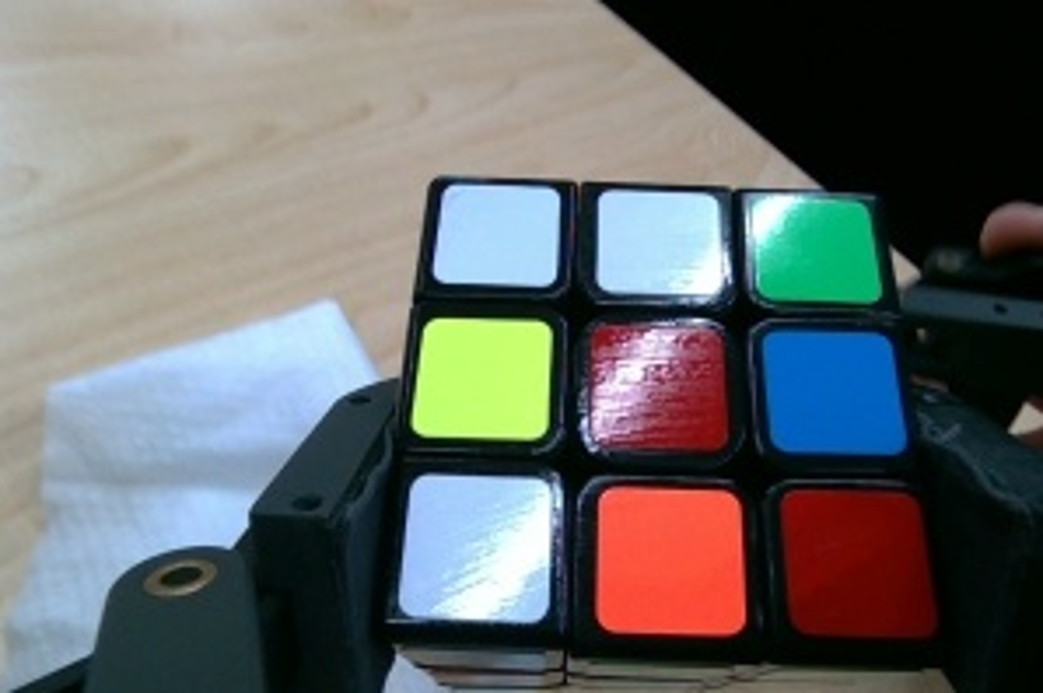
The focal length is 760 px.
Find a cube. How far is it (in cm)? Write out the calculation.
Position in the image: (663, 428)
Edge pixels: (397, 430), (911, 447)
Span in the image = √((911 - 397)² + (447 - 430)²) = 514 px
Actual span ≈ 5.8 cm
Distance = focal length × actual span / span in the image = 760 × 5.8 / 514 = 8.6 cm
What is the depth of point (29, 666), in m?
0.155
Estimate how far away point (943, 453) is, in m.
0.082
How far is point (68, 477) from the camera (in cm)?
17.5
